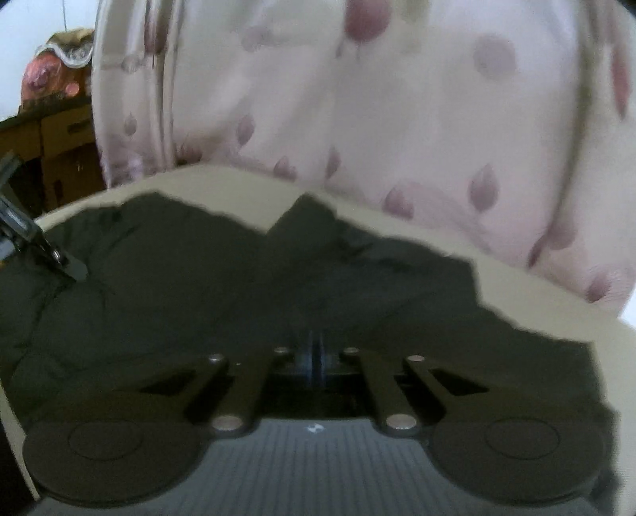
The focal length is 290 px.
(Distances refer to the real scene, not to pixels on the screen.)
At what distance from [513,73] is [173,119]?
0.758 m

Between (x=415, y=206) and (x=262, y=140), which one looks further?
(x=262, y=140)

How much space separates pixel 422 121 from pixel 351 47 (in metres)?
0.173

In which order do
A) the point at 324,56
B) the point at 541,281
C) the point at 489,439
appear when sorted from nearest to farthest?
the point at 489,439, the point at 541,281, the point at 324,56

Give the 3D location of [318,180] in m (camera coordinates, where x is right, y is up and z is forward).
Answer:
(0.015, 0.177, 0.599)

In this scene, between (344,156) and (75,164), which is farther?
(75,164)

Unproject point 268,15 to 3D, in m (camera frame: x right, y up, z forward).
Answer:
(-0.093, 0.544, 0.465)

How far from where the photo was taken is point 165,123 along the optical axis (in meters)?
0.650

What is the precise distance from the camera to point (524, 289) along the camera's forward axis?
0.366 meters

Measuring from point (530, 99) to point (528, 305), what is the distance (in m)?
0.322

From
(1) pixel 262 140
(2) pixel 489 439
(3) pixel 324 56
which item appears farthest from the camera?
(1) pixel 262 140

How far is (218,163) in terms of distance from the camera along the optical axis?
71.0 centimetres

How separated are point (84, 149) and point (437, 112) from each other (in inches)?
44.16

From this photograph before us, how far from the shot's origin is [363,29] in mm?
356

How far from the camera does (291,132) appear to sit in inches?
23.00

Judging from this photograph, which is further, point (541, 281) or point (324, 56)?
point (324, 56)

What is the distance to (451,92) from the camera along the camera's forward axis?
1.254ft

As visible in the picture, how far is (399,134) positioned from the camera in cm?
46.2

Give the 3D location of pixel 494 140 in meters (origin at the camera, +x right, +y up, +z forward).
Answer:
(0.299, 0.205, 0.385)

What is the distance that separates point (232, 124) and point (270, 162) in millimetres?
142

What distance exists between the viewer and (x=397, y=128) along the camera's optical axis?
457mm

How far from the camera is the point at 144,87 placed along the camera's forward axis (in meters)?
0.655

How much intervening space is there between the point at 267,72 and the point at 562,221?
25.15 inches
